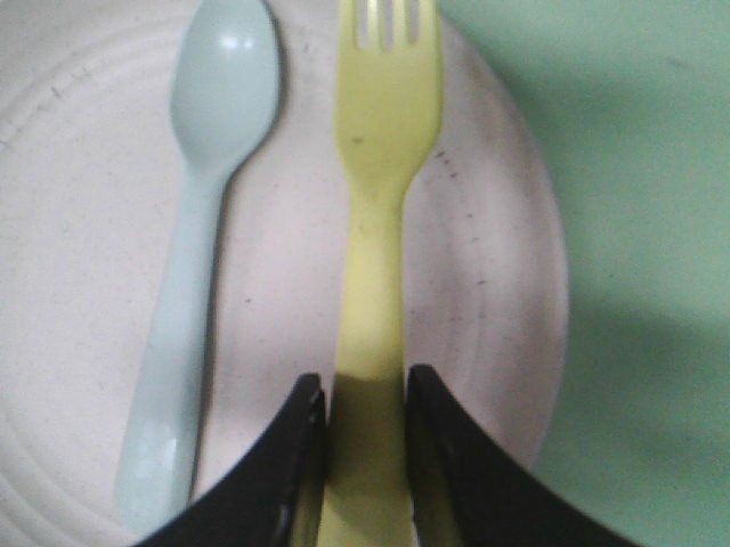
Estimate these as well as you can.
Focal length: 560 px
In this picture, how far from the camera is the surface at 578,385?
Approximately 17.3 centimetres.

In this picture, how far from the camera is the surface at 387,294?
Approximately 11.7 centimetres.

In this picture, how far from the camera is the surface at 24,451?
Approximately 17.4 centimetres.

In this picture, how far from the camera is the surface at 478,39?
Approximately 18.0 centimetres.

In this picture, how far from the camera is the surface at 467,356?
Approximately 17.1 centimetres.

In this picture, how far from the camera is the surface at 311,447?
Approximately 8.8 centimetres.

